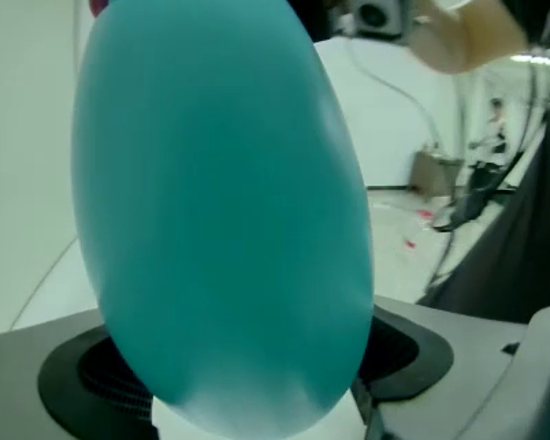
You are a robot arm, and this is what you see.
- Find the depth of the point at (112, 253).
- around 48 mm
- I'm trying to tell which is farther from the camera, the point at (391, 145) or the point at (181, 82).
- the point at (391, 145)
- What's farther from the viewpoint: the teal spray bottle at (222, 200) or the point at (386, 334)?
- the point at (386, 334)
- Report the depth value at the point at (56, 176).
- around 828 mm
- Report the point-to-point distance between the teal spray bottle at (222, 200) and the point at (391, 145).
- around 3246 mm
